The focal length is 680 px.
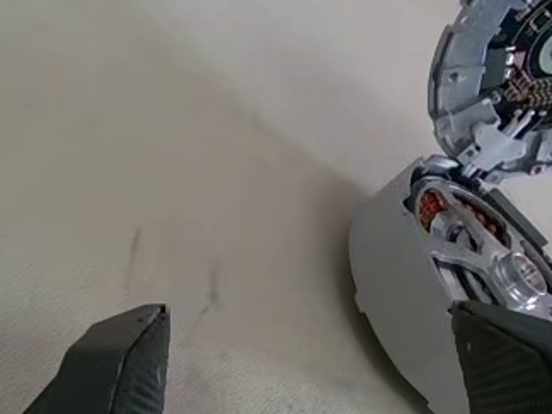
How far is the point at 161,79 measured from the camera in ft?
0.634

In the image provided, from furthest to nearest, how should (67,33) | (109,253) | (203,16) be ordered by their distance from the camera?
1. (203,16)
2. (67,33)
3. (109,253)

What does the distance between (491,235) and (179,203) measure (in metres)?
0.098

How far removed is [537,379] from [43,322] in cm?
8.2

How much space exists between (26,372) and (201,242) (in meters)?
0.060

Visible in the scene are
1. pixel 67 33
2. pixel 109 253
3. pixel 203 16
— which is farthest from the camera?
pixel 203 16

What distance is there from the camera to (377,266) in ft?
0.591

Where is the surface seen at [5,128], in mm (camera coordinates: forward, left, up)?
(142, 57, 16)

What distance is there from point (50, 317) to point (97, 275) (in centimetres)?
1.6

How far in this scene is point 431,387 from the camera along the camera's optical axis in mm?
168

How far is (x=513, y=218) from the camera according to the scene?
0.738 ft

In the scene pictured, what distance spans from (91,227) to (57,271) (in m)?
0.016

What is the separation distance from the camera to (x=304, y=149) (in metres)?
0.226

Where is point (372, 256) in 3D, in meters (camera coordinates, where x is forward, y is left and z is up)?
(0.183, -0.026, -0.014)

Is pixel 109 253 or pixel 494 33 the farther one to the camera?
pixel 494 33

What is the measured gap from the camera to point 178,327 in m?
0.138

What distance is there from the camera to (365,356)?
177 mm

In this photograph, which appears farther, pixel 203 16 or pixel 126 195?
pixel 203 16

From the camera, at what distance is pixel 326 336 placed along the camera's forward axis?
17.1 cm

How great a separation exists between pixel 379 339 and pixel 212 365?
0.180ft

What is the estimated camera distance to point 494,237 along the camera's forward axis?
0.209 m

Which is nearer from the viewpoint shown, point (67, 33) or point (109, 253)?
point (109, 253)

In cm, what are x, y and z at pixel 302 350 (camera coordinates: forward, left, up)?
(16.1, -0.6, -3.5)
